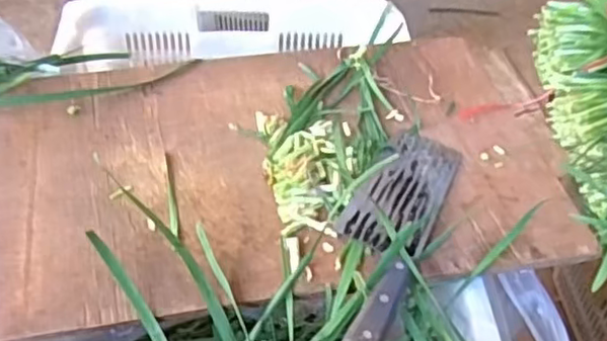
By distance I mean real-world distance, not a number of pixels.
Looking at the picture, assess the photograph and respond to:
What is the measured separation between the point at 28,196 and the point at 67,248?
0.275 ft

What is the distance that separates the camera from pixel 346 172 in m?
0.683

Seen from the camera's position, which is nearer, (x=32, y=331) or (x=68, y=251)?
(x=32, y=331)

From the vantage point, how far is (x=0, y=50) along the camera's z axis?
755 millimetres

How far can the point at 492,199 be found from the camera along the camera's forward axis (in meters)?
0.687

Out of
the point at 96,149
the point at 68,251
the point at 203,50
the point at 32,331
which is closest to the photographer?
the point at 32,331

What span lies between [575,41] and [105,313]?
23.43 inches

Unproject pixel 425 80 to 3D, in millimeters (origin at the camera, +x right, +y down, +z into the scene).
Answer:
(145, -108, 805)

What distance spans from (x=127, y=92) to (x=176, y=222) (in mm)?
212

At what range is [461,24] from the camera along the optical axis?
159.5 cm

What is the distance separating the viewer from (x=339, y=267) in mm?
608

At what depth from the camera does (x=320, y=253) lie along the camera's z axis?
0.620 meters

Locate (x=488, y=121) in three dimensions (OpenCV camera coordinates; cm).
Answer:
(21.1, -5.6, 77.5)

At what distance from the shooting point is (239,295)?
0.586 m

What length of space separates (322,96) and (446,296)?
27.8cm

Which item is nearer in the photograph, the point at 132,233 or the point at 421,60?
the point at 132,233

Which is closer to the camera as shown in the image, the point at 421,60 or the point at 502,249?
the point at 502,249

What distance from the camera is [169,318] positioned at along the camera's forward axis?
1.873 feet

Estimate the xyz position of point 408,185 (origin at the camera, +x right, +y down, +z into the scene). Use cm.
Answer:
(10.6, 1.5, 68.3)

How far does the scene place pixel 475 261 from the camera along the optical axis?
63.1cm

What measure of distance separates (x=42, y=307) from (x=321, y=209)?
0.274 metres

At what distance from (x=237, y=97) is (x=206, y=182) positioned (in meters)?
0.137

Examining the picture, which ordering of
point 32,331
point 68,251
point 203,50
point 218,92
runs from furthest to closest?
point 203,50 > point 218,92 > point 68,251 > point 32,331
